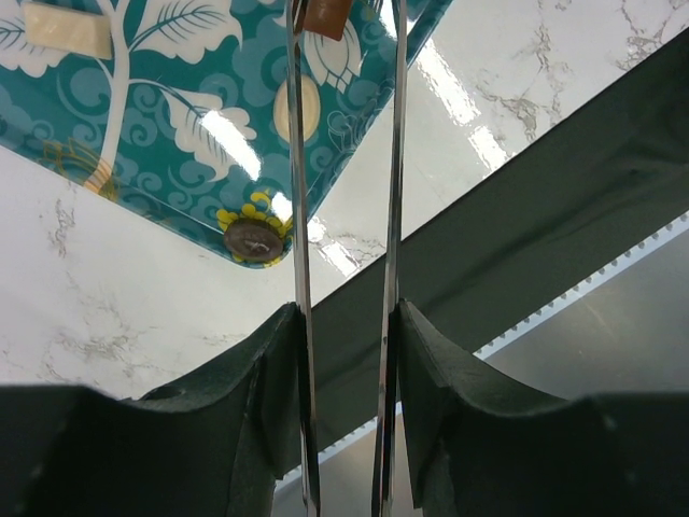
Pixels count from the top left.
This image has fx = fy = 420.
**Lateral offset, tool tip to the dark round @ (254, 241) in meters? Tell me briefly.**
Something like 0.057 meters to the left.

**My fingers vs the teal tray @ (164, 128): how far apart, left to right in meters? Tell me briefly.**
About 0.106 meters to the left, I think.

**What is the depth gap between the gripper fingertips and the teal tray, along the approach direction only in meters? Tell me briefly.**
Around 0.133 meters to go.

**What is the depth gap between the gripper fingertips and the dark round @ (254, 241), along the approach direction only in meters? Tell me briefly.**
Close to 0.094 meters.

